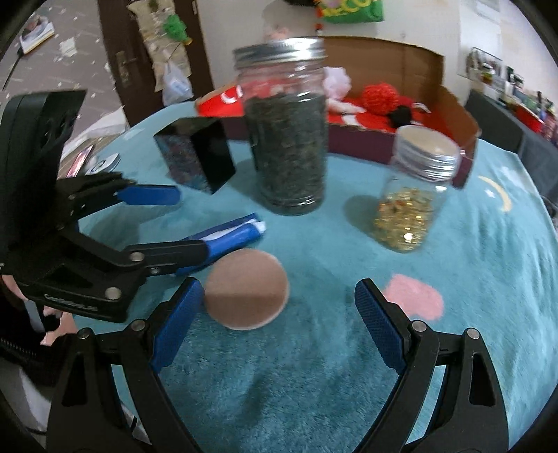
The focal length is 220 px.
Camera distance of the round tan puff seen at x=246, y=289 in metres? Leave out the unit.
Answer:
0.121
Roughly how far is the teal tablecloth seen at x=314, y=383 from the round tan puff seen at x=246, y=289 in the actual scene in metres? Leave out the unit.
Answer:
0.066
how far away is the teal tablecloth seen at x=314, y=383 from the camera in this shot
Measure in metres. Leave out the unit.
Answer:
0.086
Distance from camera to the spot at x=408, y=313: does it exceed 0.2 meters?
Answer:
no
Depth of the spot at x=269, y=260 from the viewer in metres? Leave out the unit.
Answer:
0.134
